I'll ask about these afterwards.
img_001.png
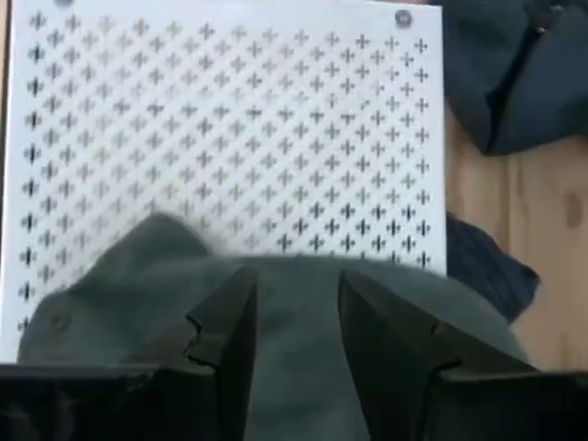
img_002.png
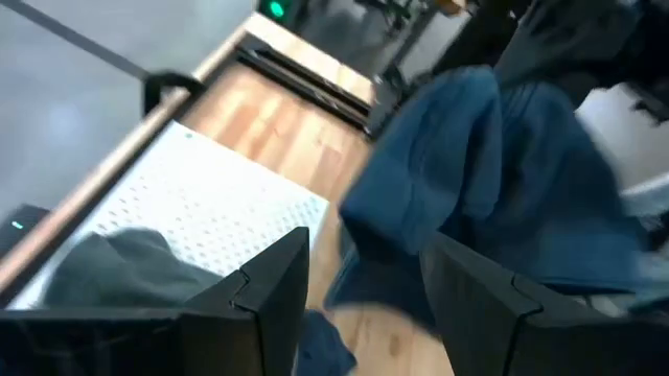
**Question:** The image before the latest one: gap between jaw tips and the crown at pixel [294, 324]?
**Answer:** My estimate: 8.0 centimetres.

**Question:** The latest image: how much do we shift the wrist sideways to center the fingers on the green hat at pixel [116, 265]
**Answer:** Looks like 19.2 centimetres to the left.

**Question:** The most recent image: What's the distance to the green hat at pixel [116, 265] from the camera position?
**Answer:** Close to 27.7 centimetres.

